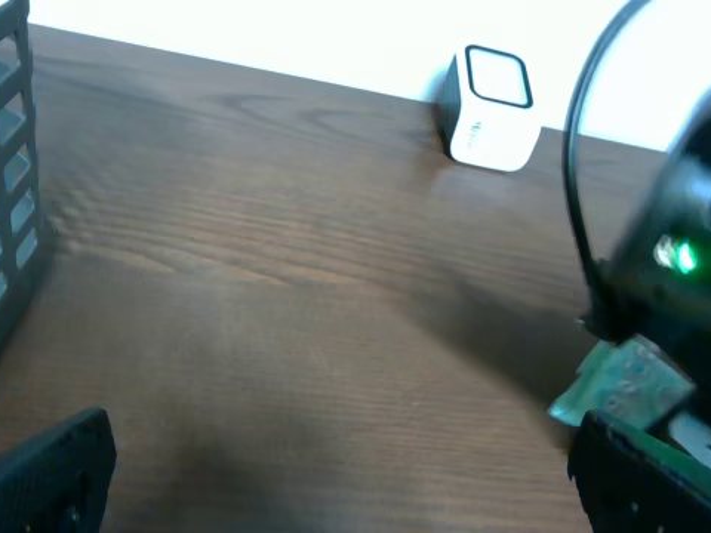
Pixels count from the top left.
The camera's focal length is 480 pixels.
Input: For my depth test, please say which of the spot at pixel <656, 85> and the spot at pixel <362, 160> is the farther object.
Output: It would be the spot at pixel <656, 85>.
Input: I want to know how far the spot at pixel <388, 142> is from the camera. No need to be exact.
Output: It's roughly 20 in from the lens.
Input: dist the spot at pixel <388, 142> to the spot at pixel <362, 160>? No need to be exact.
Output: 2 in
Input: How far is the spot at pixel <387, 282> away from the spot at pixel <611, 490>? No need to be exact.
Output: About 10 in.
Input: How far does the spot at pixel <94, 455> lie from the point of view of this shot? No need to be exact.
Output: Somewhere near 3 in.
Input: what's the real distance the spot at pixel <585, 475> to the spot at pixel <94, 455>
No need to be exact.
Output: The distance is about 4 in.
